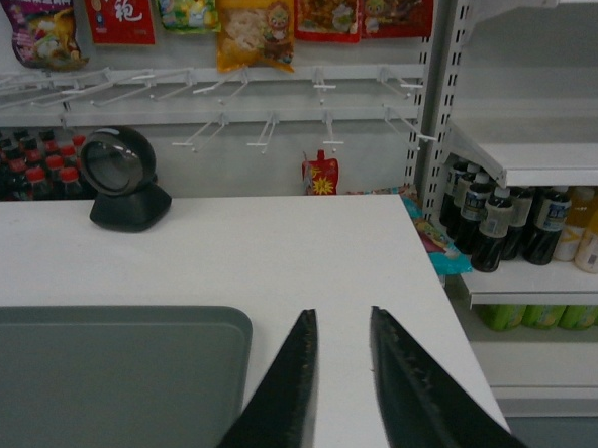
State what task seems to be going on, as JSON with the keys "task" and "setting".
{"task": "handling goods at a checkout counter", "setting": "shop"}

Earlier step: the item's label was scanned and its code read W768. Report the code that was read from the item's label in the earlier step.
W768

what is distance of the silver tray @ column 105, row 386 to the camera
340 millimetres

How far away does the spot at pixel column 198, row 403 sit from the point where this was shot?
325 millimetres

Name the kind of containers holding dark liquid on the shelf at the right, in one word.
Bottles

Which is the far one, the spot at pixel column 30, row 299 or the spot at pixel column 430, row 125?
The spot at pixel column 430, row 125

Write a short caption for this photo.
Robot gripper at a store counter

